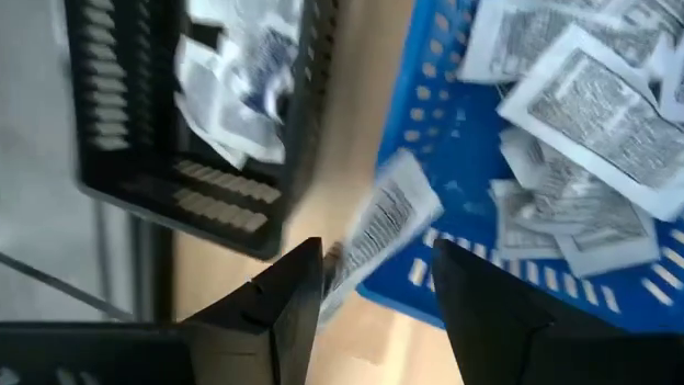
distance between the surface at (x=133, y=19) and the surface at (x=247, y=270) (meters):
0.139
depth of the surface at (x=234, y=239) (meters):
0.140
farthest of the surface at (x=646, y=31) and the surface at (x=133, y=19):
surface at (x=133, y=19)
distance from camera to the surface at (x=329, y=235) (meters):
0.182
